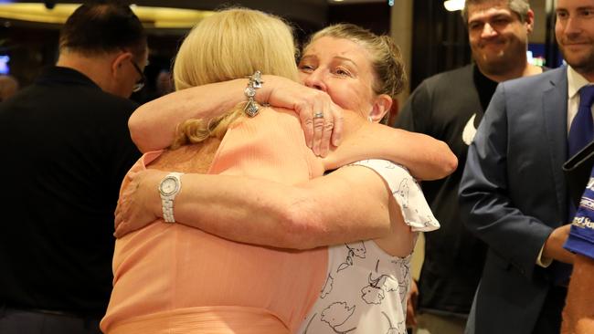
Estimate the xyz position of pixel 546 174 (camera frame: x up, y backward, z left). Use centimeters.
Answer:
(-3, -270, -81)

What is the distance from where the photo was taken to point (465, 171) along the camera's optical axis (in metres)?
2.98

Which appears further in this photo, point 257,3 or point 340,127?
point 257,3

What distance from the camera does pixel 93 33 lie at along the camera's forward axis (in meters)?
3.23

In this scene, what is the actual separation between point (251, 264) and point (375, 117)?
2.31 feet

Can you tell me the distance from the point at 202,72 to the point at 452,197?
6.05 ft

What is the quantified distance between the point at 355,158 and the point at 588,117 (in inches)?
46.2

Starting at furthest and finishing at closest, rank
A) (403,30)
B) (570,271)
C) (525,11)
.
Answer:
(403,30) → (525,11) → (570,271)

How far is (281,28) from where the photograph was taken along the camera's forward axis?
1.88 m

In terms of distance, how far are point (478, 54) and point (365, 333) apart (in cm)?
215

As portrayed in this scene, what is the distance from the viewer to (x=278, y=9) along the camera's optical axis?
200 inches

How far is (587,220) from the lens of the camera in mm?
1907

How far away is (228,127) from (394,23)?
3554mm

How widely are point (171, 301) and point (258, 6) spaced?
12.1 feet

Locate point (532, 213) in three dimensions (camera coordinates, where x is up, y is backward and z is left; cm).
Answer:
(-15, -274, -77)

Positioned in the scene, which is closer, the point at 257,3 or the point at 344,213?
the point at 344,213

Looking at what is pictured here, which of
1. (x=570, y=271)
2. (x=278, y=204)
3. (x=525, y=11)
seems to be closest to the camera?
(x=278, y=204)

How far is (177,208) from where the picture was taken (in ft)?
5.55

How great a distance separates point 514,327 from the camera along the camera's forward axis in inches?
106

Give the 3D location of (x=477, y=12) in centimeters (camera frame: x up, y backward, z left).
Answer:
(69, -370, -80)

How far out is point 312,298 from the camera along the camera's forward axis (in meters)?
1.75

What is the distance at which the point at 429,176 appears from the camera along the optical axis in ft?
6.49

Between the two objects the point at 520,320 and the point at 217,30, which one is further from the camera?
the point at 520,320
